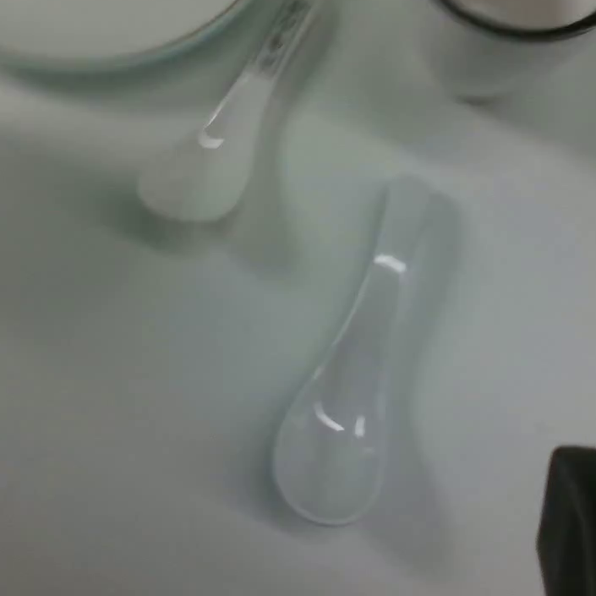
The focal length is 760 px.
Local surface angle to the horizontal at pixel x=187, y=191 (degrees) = 9 degrees
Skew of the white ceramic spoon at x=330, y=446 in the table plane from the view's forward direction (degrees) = 8 degrees
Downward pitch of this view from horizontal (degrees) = 73 degrees
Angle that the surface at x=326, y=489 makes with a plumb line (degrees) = 89 degrees
